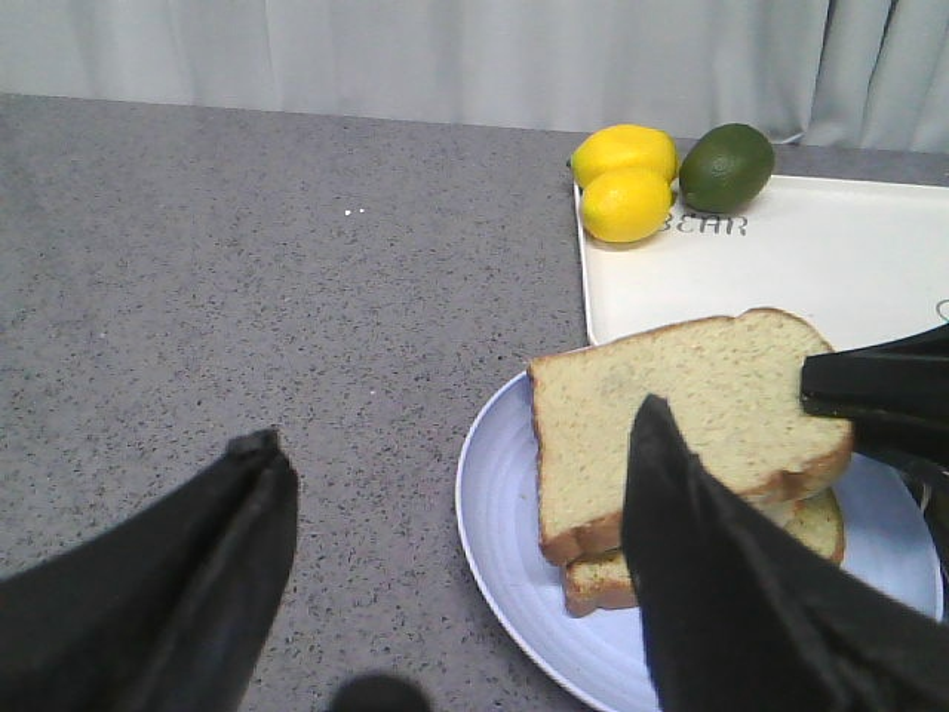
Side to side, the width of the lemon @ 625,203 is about 2.6 in.
